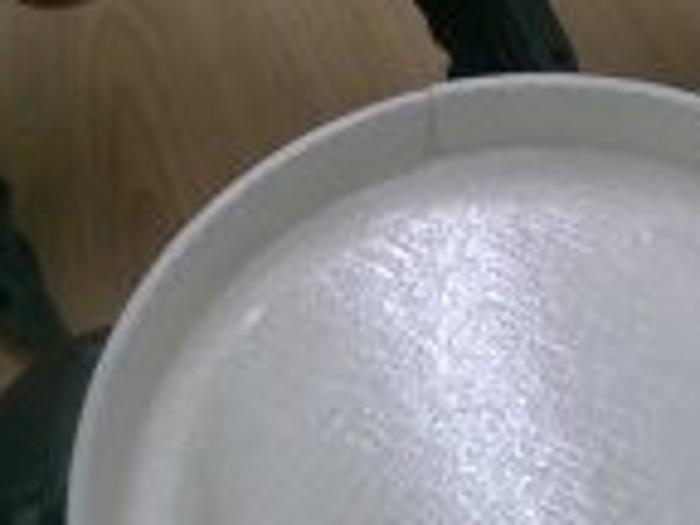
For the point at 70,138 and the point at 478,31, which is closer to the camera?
the point at 478,31

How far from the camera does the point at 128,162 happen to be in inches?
12.43

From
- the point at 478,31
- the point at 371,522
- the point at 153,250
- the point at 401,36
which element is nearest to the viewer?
the point at 371,522

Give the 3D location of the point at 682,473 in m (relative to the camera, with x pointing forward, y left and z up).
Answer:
(0.079, -0.026, -0.016)

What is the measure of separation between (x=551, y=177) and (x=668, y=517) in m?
0.032

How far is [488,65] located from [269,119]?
0.141 metres

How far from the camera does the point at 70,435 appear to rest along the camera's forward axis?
0.082m

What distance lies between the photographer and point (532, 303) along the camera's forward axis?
0.287 feet

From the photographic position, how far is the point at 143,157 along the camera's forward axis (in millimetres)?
315

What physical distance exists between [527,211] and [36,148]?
0.864 feet

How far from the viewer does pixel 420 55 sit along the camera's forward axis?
0.313 meters

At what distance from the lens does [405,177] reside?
0.306 ft

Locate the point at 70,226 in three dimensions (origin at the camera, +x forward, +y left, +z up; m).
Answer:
(0.305, 0.078, 0.010)

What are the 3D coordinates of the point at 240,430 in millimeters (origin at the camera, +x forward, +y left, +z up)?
(84, 8, -13)

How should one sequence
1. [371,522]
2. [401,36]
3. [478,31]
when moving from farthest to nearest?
1. [401,36]
2. [478,31]
3. [371,522]

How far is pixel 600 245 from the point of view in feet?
0.294

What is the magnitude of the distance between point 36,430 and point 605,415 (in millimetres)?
44

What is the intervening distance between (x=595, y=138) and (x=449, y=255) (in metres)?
0.017

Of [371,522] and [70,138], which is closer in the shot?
[371,522]

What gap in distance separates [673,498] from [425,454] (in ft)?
0.064

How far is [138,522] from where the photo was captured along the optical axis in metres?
0.079

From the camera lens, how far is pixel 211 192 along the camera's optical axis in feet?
0.984

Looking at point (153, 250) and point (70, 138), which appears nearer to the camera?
point (153, 250)
